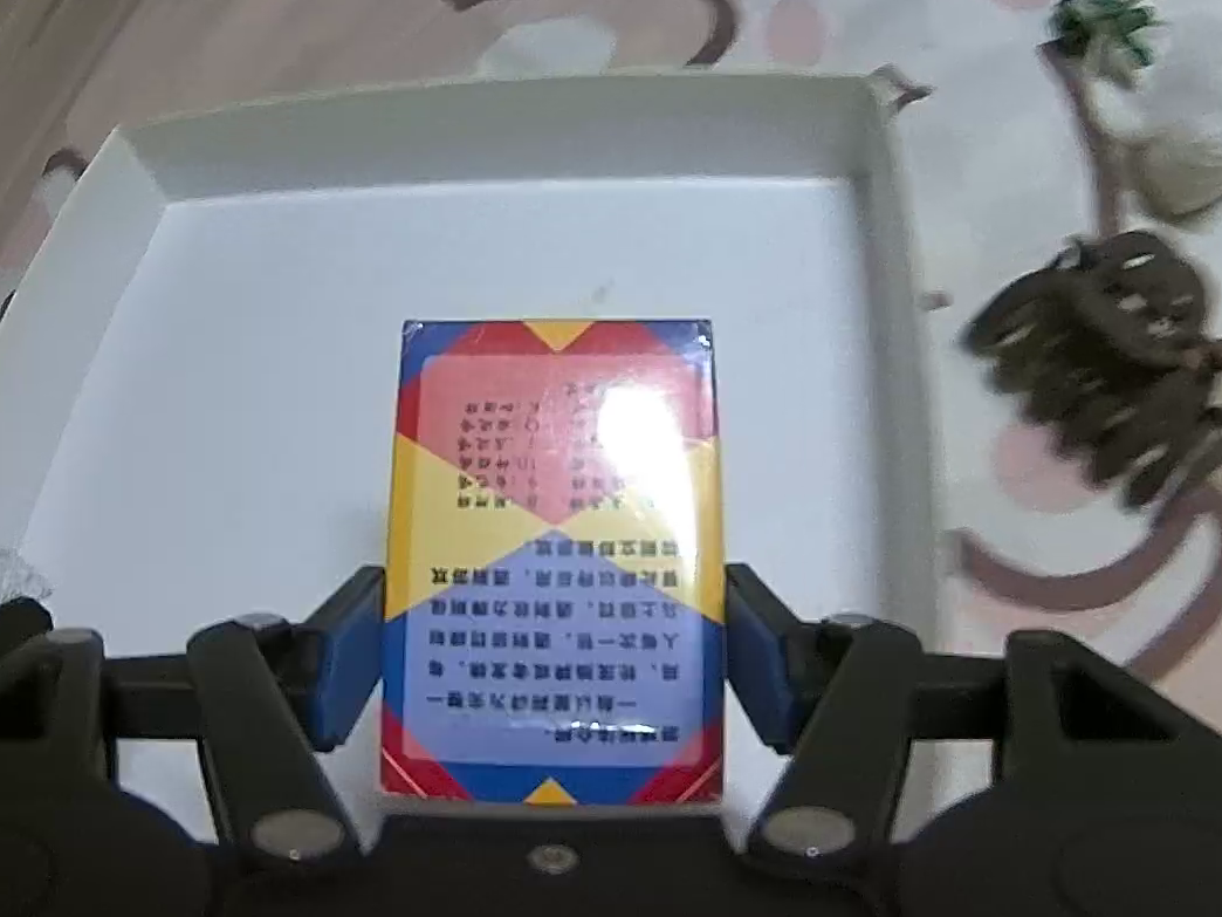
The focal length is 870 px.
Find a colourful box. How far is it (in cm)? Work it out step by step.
Location: (554, 551)
Edges: (386, 562), (721, 562)
Span in the image = 721 - 386 = 335 px
Real span ≈ 5.3 cm
Depth = focal length · real span / span in the image = 870 · 5.3 / 335 = 13.8 cm
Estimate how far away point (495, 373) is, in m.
0.146
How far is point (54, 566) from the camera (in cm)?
28.4
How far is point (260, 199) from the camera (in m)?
0.367
